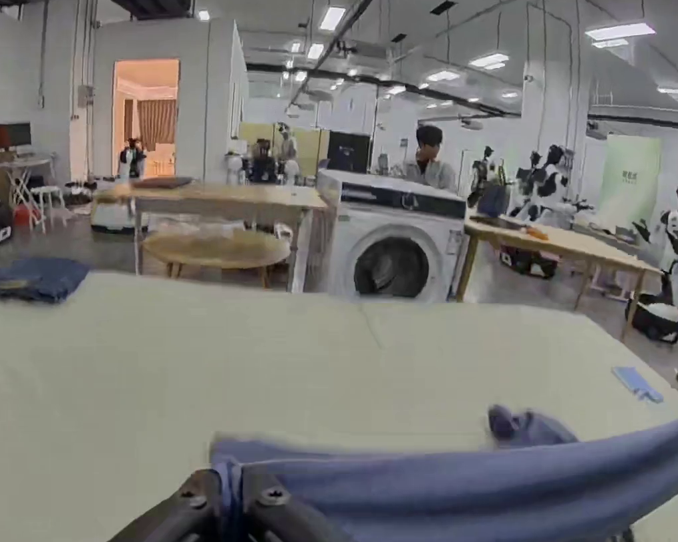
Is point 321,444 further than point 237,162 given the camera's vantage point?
No

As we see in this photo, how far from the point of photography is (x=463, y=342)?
3.107ft

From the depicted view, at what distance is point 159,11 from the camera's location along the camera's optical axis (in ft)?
15.436

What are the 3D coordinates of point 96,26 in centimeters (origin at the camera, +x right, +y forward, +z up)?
(-366.2, 466.0, 432.8)

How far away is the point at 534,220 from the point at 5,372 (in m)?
5.197

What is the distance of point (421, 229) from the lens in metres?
1.658

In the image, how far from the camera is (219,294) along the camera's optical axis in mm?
951

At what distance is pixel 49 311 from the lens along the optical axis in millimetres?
653

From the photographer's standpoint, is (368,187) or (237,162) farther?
(237,162)

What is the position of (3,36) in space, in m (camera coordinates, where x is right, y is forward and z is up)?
(-4.412, 3.284, 3.675)

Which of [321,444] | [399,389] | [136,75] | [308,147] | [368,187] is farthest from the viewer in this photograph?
[308,147]

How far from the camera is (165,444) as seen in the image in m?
0.429

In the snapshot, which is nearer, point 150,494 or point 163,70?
point 150,494

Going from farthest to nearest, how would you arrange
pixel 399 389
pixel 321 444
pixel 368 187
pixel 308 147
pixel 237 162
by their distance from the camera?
1. pixel 308 147
2. pixel 237 162
3. pixel 368 187
4. pixel 399 389
5. pixel 321 444

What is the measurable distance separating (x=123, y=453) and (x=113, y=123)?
21.889 feet

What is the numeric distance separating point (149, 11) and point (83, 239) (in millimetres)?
4200

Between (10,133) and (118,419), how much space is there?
545.3 cm

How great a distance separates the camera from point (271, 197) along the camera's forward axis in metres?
1.627

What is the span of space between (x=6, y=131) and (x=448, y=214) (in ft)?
17.373

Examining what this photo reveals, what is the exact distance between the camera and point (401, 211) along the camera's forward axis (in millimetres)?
1612

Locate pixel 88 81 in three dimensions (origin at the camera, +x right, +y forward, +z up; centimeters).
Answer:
(-383.0, 482.1, 330.7)

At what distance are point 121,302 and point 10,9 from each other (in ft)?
21.914

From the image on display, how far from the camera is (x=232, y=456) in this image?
1.418ft
